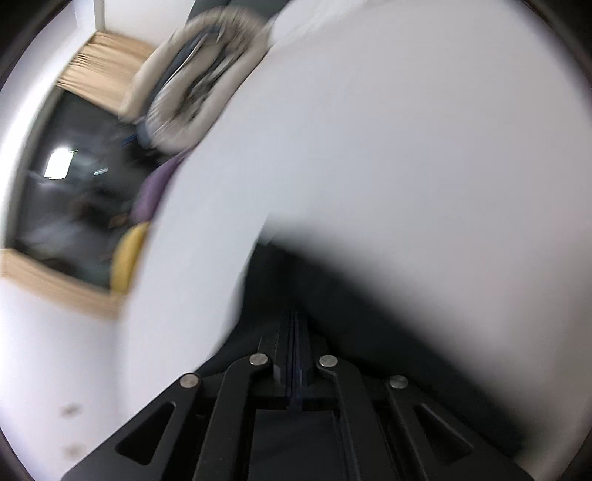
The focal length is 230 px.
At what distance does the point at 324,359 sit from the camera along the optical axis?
8.1 centimetres

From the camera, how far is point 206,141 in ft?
2.329

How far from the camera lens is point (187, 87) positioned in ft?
2.238

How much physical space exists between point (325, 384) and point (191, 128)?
0.974m

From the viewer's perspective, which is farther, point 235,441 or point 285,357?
point 285,357

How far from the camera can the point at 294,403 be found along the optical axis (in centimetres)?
6.7

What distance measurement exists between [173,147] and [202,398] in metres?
1.000

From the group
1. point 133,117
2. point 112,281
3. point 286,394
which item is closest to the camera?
point 286,394

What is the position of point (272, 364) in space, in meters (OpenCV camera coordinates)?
(-0.008, 0.040, 0.080)

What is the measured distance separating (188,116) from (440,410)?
3.463 ft

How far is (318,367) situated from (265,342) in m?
0.029

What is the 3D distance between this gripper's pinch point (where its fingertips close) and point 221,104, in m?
0.938

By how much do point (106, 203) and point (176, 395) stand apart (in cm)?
291.6

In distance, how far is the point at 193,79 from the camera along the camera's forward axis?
2.213ft

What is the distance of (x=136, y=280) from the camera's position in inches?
37.92

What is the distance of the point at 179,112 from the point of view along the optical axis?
2.383 ft

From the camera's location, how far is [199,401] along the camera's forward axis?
0.061 m

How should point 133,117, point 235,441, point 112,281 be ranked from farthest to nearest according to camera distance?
point 112,281, point 133,117, point 235,441

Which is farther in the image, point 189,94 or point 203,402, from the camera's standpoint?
point 189,94

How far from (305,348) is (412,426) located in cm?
5.1

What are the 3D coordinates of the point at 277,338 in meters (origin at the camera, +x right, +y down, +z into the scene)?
(-0.007, 0.035, 0.097)

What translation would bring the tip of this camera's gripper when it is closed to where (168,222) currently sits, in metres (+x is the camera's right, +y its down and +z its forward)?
(-0.423, -0.156, 0.562)

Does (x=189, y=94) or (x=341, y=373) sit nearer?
(x=341, y=373)

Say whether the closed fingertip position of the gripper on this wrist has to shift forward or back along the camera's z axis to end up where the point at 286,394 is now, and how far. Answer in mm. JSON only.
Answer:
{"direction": "back", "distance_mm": 62}

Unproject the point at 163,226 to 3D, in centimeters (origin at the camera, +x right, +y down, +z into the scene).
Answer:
(-47.0, -11.1, 73.7)

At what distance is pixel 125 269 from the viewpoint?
100.8 cm
